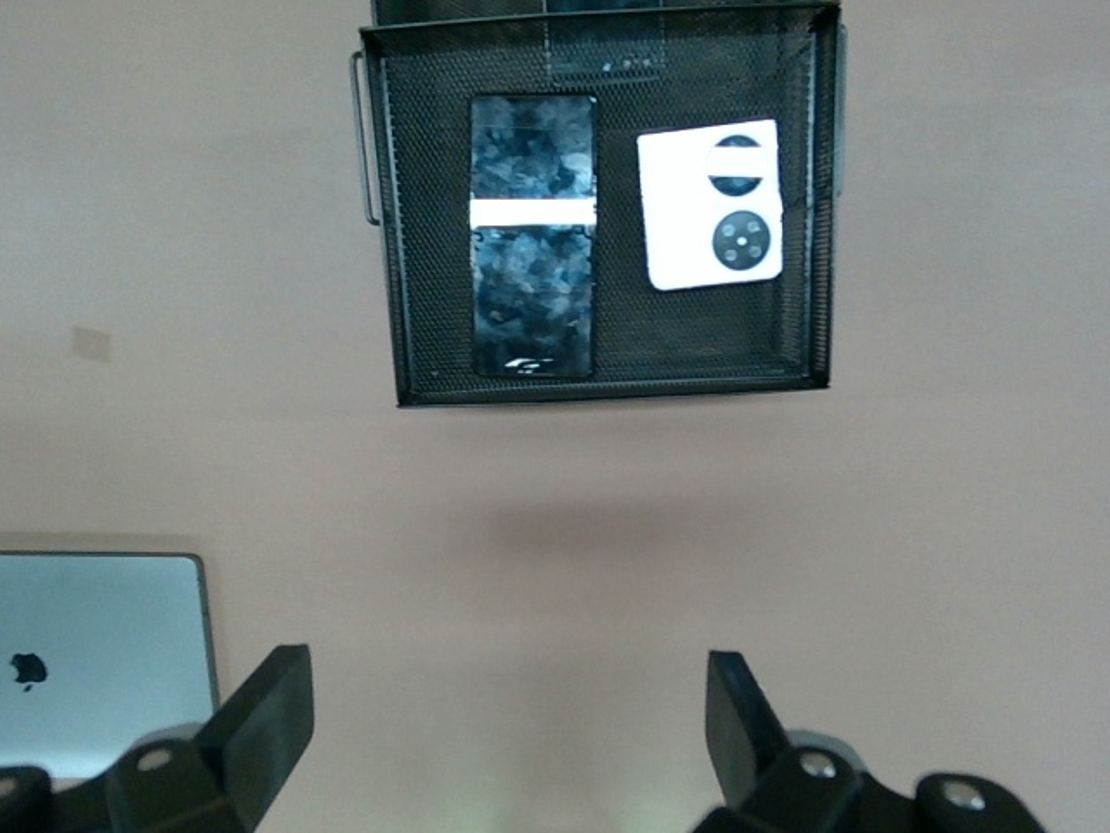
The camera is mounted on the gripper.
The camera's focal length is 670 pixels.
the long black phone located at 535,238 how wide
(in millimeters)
71
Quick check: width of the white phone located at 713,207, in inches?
3.0
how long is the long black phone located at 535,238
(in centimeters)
15.5
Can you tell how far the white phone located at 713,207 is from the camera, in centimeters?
36.9
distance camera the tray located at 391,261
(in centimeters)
38.5
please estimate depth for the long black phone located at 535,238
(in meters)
0.389
